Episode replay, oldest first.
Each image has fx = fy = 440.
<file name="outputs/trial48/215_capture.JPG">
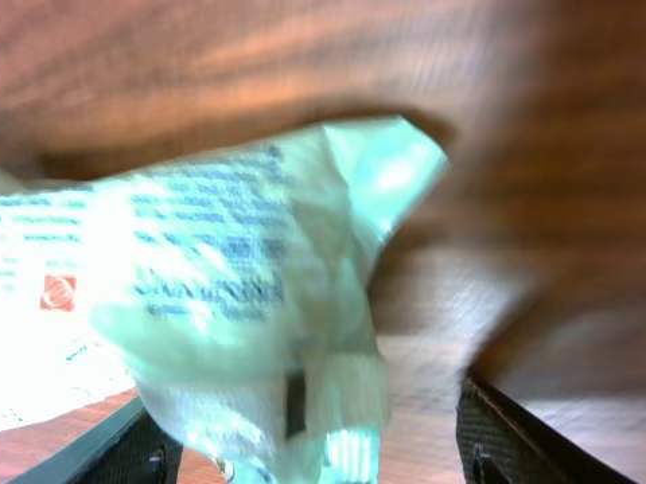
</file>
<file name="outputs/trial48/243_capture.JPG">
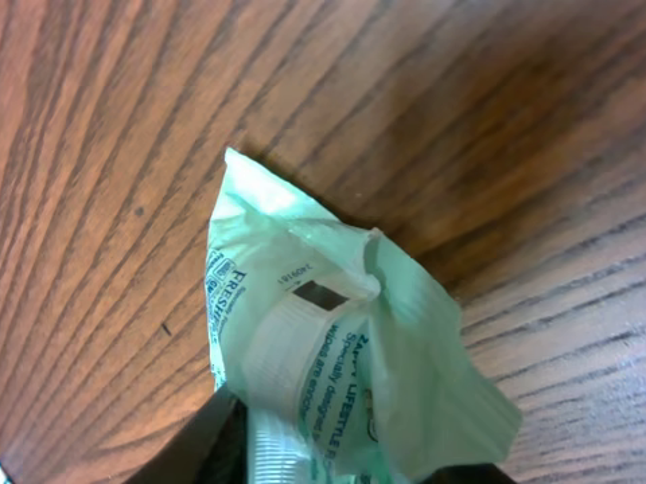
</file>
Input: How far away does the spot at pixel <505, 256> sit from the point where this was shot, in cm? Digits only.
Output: 9.9
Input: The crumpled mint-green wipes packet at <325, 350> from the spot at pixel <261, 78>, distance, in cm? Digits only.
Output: 6.5
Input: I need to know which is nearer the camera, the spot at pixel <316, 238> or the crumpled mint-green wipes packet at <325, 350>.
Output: crumpled mint-green wipes packet at <325, 350>
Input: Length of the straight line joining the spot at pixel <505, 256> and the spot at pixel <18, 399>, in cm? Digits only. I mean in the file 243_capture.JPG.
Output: 22.7
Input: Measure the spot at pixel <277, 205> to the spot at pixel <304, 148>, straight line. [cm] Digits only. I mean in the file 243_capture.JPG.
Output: 1.6
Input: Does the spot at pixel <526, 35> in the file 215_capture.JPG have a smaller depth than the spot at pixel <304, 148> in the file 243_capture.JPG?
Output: Yes
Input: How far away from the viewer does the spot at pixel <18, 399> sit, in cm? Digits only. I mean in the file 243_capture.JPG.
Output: 20.6
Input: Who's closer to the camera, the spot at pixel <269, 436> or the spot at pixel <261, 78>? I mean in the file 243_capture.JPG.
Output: spot at pixel <269, 436>
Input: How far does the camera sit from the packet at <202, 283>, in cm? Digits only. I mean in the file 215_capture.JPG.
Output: 6.3
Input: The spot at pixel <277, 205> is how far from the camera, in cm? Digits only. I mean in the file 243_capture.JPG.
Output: 10.9
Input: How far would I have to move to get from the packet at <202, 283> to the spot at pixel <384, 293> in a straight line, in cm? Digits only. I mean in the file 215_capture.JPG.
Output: 4.3
